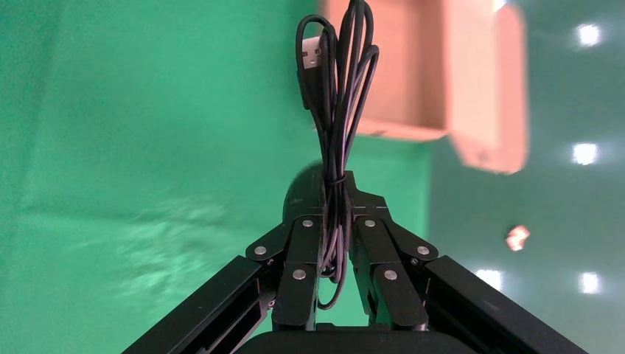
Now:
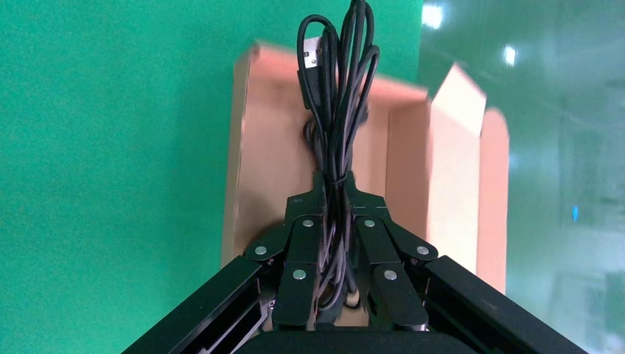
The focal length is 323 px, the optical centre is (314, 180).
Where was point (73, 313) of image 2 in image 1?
[284, 44]
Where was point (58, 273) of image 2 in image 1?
[278, 23]
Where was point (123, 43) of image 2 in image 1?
out of view
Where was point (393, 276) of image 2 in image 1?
on the gripper
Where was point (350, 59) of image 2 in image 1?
moved
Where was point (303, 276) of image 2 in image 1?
on the gripper
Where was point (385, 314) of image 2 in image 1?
on the gripper
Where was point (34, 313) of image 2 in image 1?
[269, 39]
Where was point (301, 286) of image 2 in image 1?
on the gripper
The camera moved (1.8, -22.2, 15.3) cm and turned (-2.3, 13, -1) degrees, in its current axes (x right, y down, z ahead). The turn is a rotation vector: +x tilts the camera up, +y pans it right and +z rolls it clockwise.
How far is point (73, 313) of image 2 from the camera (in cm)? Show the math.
Match in image 1: (284, 44)
Lens distortion: small
With the camera's turn undone = (284, 44) rotated by (2.3, -13, 1) degrees = (209, 20)
Parallax in y = 20 − 313 = -293 px
Pixels from centre = 20 − 180 = -160 px
Depth = (focal length × move down − pixels from centre × move ahead) ÷ parallax = (323 × (-22.2) − (-160) × 15.3) ÷ (-293) = (-7170.6 − (-2448)) ÷ (-293) = -4722.6 ÷ (-293) = 16.1 cm
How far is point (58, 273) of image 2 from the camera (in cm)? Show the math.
Match in image 1: (278, 23)
Lens distortion: small
With the camera's turn undone = (278, 23) rotated by (2.3, -13, 1) degrees = (202, -4)
Parallax in y = -4 − 273 = -277 px
Pixels from centre = -4 − 180 = -184 px
Depth = (focal length × move down − pixels from centre × move ahead) ÷ parallax = (323 × (-22.2) − (-184) × 15.3) ÷ (-277) = (-7170.6 − (-2815.2)) ÷ (-277) = -4355.4 ÷ (-277) = 15.7 cm
